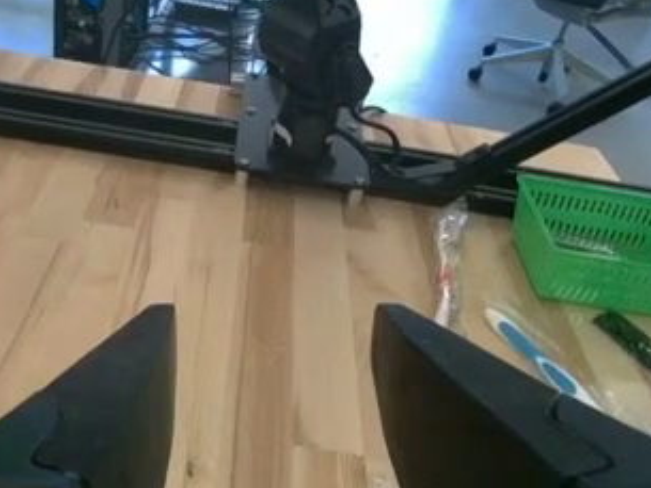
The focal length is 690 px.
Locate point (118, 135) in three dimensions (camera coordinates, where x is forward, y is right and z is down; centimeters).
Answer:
(64.1, -19.9, -10.4)

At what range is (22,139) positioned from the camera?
62.4cm

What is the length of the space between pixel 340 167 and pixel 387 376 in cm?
56.5

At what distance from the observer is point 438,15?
156.27 inches

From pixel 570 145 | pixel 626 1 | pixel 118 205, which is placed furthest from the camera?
pixel 626 1

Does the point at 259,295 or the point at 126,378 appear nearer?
the point at 126,378

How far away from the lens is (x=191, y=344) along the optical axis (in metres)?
0.471

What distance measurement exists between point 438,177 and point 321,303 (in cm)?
20.6

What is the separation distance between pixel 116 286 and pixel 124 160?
0.181 metres

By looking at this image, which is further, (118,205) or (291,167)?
(291,167)

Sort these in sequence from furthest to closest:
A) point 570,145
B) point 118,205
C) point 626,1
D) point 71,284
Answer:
1. point 626,1
2. point 570,145
3. point 118,205
4. point 71,284

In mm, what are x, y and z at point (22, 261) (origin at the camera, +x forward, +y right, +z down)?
(494, -227, 13)

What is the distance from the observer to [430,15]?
393.9 cm

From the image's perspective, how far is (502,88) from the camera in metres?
3.286

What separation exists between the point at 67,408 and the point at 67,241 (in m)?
0.491

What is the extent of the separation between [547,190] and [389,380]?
0.595m

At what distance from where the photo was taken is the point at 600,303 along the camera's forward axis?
60.5 cm

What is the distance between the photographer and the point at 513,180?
0.696m

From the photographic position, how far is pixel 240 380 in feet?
1.495

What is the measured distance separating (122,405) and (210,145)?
0.610 meters

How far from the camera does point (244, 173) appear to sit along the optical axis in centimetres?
63.6

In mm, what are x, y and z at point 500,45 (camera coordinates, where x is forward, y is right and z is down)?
(3634, 875, -1012)
